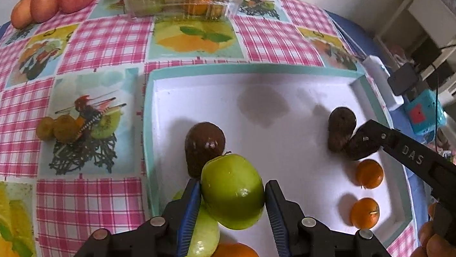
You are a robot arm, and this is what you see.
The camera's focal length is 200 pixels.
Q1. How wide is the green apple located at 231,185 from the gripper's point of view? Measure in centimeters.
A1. 3.5 centimeters

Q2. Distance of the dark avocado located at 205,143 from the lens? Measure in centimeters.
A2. 14.4 centimeters

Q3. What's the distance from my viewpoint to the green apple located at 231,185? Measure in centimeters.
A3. 10.3 centimeters

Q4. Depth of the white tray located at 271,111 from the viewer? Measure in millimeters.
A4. 208 millimeters

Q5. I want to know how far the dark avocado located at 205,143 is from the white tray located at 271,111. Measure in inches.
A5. 3.7 inches

